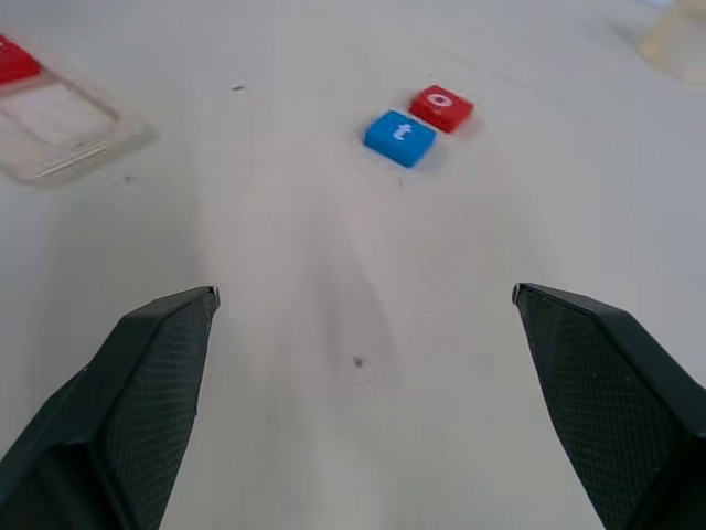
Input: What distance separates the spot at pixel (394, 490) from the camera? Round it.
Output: About 5 in
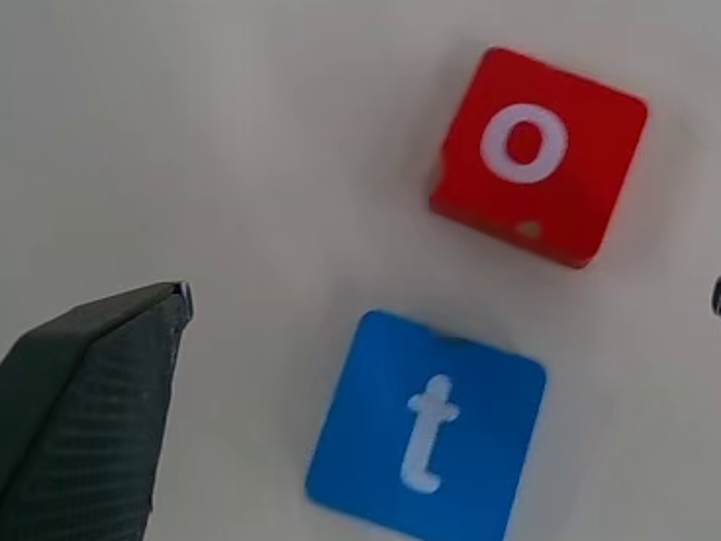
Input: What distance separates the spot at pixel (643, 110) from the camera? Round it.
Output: About 5 in
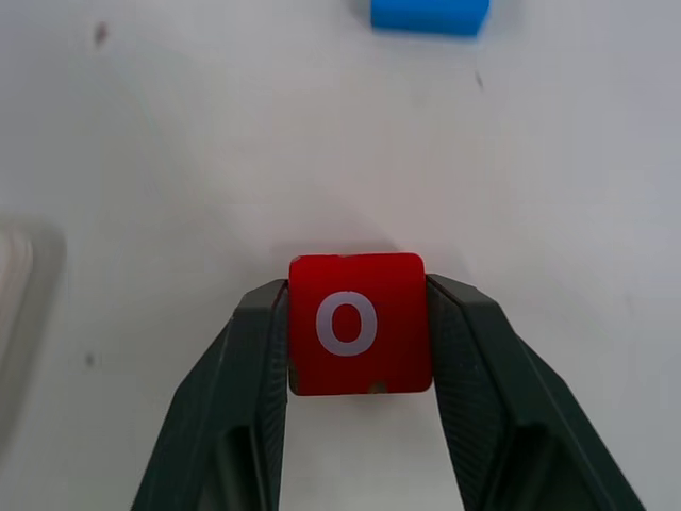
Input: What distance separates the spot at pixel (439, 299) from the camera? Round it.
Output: About 3 in
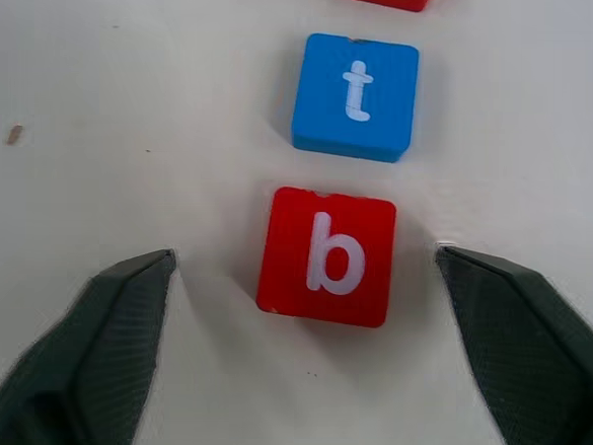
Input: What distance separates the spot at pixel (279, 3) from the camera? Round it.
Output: About 5 in
